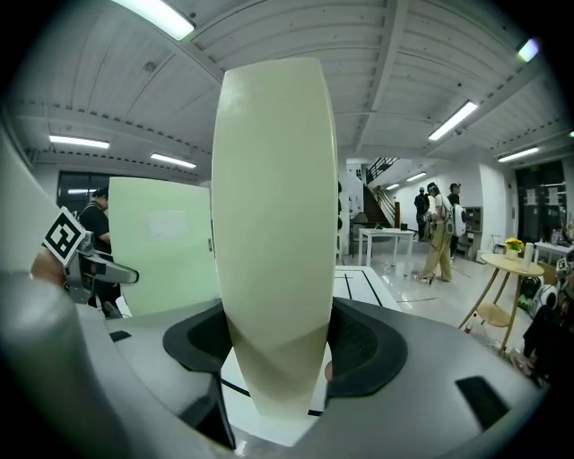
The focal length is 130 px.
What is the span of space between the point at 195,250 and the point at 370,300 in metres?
0.512

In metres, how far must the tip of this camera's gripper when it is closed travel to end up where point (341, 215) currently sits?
3.372

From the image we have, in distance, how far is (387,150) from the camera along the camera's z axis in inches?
110.30

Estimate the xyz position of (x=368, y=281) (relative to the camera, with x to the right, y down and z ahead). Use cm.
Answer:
(29.7, 18.5, 41.9)

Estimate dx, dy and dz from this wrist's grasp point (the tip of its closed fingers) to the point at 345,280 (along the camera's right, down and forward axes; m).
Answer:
(0.231, 0.131, 0.347)

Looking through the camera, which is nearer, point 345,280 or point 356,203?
point 345,280

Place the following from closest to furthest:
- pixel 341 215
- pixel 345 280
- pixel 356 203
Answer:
1. pixel 345 280
2. pixel 341 215
3. pixel 356 203

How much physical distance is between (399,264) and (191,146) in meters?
5.529

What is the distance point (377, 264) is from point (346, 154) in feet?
9.320

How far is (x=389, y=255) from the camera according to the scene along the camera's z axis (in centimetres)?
295.4

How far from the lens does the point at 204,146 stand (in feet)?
9.130

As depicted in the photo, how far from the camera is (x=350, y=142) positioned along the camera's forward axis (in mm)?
2900

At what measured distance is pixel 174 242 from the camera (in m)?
0.281

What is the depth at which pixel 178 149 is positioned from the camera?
2.526 m

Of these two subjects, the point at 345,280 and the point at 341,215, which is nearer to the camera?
the point at 345,280

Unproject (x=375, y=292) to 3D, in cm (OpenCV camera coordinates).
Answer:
(27.8, 19.2, 34.7)

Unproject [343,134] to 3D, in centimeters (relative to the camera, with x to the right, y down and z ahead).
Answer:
(134.8, -220.2, 258.6)

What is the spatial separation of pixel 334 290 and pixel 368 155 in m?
4.045

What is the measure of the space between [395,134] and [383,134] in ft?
0.958

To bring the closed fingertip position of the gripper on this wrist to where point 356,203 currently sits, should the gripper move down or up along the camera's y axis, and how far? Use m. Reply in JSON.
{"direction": "up", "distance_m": 1.074}

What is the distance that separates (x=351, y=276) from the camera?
18.76 inches

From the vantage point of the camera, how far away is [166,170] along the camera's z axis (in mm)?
3485

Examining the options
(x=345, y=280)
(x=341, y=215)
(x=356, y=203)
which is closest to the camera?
(x=345, y=280)

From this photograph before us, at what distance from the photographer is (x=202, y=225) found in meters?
0.373

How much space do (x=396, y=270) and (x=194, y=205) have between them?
10.292ft
